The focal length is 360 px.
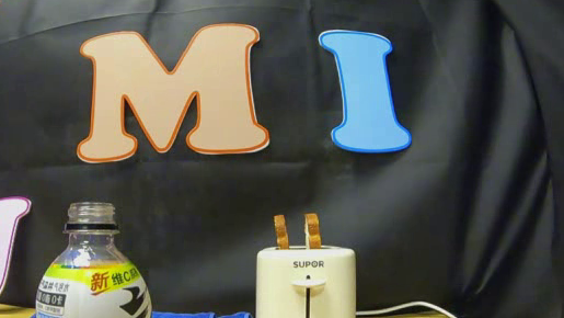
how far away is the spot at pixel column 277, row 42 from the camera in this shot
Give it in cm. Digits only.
70.3
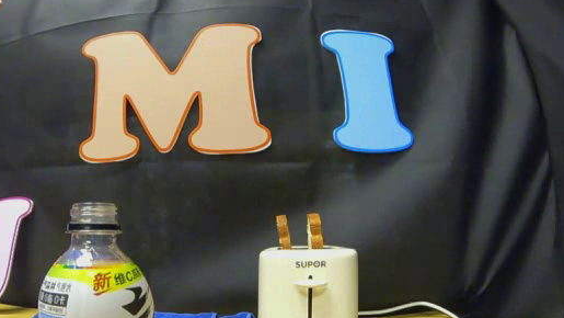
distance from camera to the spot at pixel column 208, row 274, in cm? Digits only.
61.8
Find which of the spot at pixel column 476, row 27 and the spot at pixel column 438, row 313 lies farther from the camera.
spot at pixel column 476, row 27
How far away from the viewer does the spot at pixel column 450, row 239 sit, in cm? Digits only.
65.4
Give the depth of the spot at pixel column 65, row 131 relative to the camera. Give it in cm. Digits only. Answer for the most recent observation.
64.5
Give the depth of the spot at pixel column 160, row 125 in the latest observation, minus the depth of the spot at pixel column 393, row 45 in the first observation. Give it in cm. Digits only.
-11.0
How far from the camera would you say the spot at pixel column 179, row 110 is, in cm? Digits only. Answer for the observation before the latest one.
64.4
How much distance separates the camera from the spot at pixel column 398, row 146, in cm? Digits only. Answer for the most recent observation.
68.7
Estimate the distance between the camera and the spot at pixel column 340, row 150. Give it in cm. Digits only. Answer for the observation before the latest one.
68.3
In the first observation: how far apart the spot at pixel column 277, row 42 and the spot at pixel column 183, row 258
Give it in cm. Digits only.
53.2
